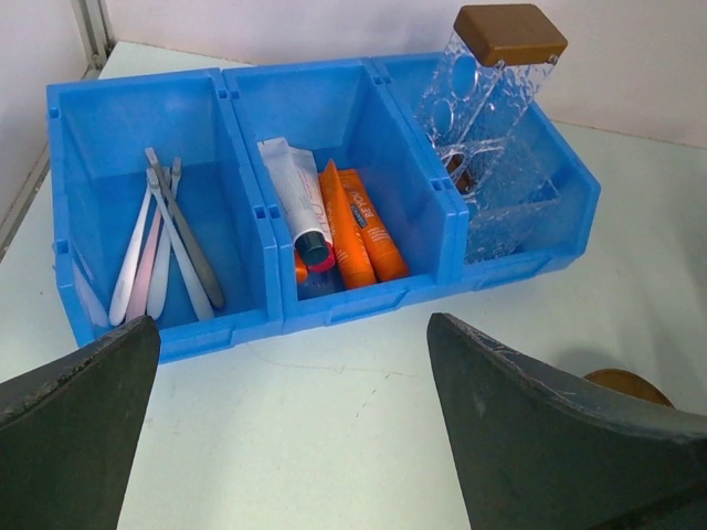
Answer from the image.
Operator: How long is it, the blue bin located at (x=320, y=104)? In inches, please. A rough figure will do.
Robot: Approx. 10 in.
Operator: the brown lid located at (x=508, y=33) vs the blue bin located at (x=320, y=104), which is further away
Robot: The blue bin.
